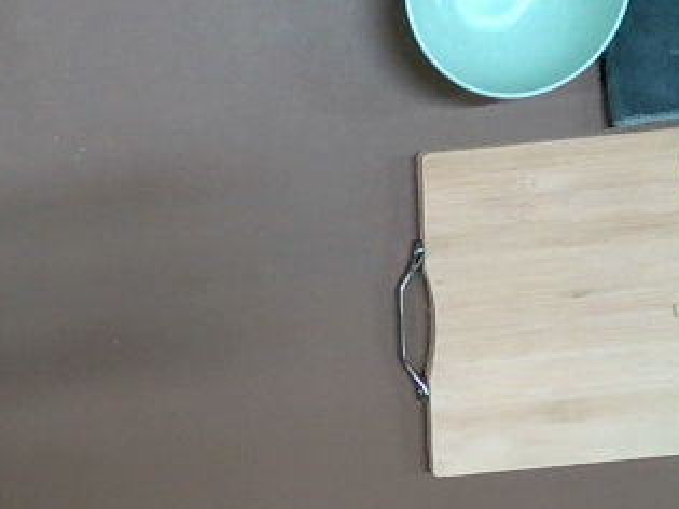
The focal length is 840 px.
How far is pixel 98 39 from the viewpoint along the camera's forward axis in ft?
1.74

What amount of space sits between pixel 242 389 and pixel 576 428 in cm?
24.3

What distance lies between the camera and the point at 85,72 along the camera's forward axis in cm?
53.4

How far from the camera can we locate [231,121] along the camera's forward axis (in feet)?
1.82

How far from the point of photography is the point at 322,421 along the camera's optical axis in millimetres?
607

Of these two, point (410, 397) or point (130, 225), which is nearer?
point (130, 225)

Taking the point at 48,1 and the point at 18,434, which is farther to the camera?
the point at 18,434

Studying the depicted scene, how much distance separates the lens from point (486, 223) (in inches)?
22.88

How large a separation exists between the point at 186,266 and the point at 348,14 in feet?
0.65

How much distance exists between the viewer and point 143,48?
1.757ft

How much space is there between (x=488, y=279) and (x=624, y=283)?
0.311 ft

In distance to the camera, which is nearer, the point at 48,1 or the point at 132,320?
the point at 48,1

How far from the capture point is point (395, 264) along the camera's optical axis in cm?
58.9

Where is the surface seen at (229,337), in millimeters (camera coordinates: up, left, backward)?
(-59, 79, -585)

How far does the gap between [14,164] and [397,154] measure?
0.845 ft

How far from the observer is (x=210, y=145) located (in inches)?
21.85

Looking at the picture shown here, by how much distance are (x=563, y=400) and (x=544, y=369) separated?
0.03 m

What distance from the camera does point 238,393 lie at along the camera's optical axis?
595 millimetres

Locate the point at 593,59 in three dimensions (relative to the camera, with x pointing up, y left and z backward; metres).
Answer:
(0.115, -0.149, -0.524)

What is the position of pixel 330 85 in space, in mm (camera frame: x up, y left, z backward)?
(111, 7, -558)

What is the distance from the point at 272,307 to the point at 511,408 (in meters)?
0.19

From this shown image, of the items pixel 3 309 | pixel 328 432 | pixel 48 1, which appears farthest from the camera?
pixel 328 432

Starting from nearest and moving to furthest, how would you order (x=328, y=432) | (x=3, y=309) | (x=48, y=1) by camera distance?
(x=48, y=1)
(x=3, y=309)
(x=328, y=432)
